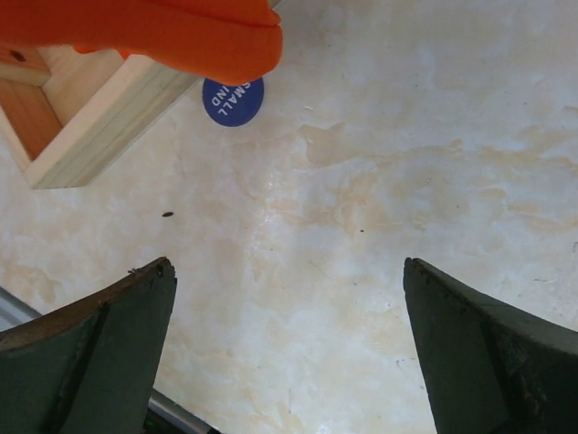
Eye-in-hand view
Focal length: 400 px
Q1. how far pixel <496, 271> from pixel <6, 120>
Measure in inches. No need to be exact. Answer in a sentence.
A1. The direct distance between pixel <496, 271> and pixel <6, 120> works out to 14 inches.

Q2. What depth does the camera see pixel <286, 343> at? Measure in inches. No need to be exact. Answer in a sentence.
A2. From where the picture was taken, pixel <286, 343> is about 11 inches away.

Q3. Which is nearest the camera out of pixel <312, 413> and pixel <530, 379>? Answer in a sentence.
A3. In this photo, of pixel <312, 413> and pixel <530, 379>, the one closer to the camera is pixel <530, 379>.

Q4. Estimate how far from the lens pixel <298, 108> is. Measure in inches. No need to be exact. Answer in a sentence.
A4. Along the camera's viewing axis, pixel <298, 108> is 10 inches out.

